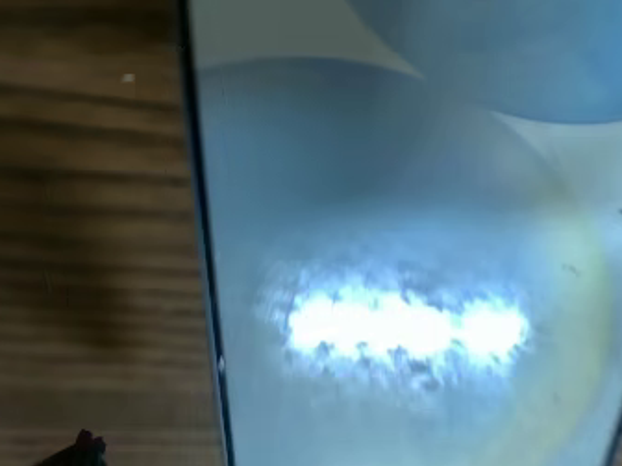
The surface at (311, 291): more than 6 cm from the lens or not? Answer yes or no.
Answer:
yes
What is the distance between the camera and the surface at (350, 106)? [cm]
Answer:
9.0 cm
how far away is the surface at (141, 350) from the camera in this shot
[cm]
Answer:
11.3 cm
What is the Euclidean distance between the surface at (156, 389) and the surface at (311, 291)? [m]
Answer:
0.037 m
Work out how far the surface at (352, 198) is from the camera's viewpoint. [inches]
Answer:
3.8 in
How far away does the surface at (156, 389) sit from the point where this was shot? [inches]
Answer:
4.6 in
